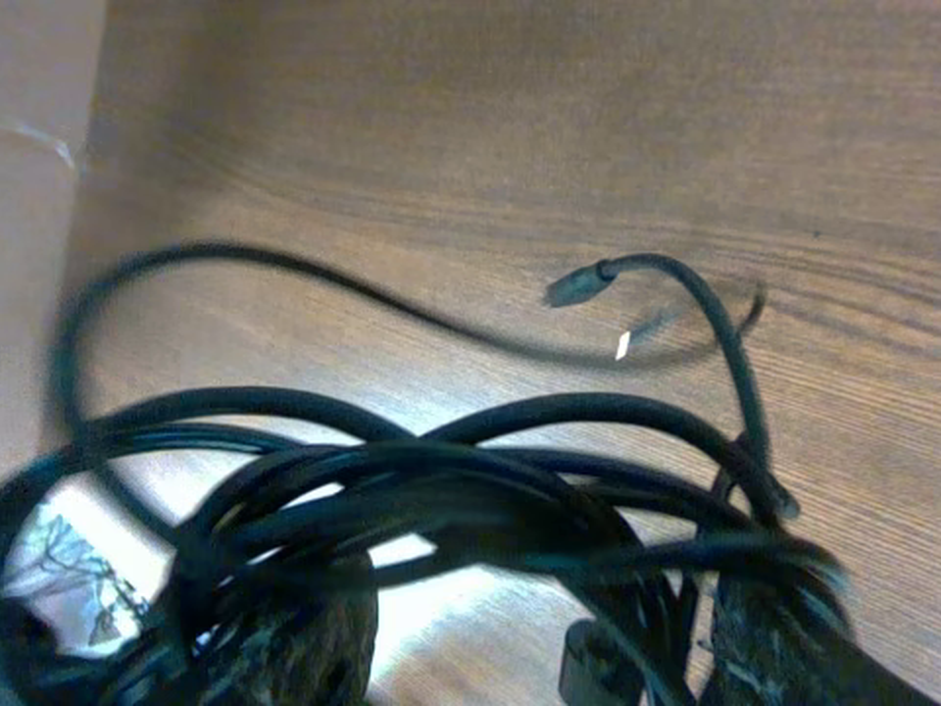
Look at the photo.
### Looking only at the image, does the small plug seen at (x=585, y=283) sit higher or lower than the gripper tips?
Higher

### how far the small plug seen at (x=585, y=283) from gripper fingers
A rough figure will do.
Roughly 26 centimeters

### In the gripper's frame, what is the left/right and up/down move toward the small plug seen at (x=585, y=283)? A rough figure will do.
2 centimeters right, then 4 centimeters down

